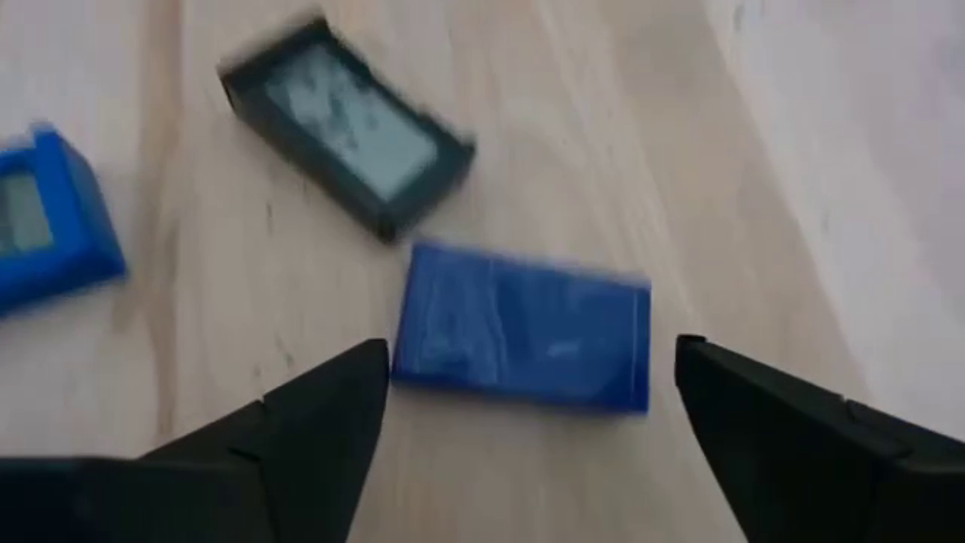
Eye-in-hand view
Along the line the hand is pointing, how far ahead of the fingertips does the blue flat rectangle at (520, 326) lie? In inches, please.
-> 0.4 inches.
